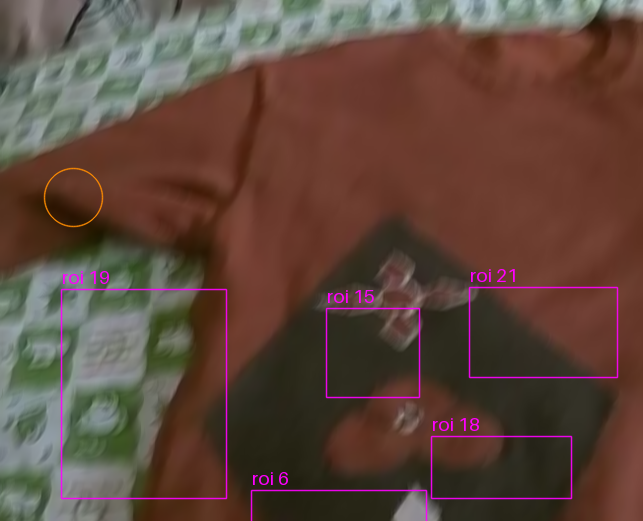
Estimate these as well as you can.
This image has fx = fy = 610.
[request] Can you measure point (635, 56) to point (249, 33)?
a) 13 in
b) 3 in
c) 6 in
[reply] a) 13 in
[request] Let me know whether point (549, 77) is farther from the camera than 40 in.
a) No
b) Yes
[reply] a) No
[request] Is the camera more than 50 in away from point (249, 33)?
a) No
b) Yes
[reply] a) No
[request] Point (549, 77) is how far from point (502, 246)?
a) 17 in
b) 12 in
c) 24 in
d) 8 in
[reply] d) 8 in
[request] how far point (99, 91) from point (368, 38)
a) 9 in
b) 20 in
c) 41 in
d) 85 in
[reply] a) 9 in
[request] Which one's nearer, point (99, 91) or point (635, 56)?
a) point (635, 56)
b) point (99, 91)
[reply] a) point (635, 56)
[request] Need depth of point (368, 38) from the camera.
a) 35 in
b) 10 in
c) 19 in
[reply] c) 19 in
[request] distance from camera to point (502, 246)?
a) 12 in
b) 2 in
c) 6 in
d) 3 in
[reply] a) 12 in
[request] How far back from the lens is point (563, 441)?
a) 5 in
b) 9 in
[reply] b) 9 in
